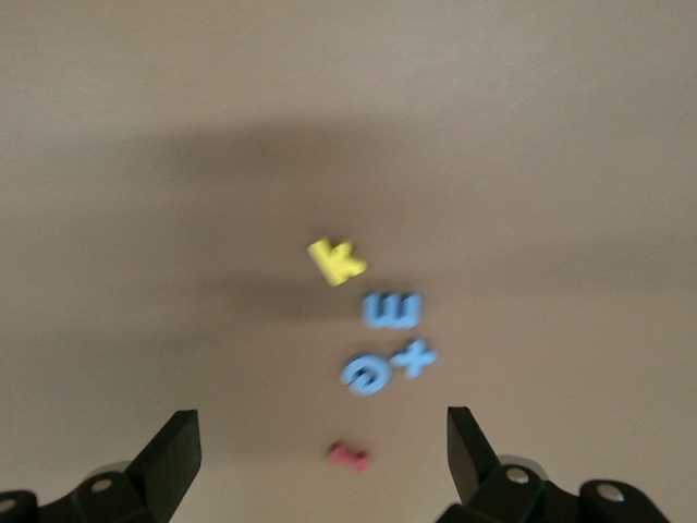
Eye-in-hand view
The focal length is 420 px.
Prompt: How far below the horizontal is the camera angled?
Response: Approx. 69°

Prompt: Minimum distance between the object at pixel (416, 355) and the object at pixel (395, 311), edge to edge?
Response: Approx. 0.5 inches

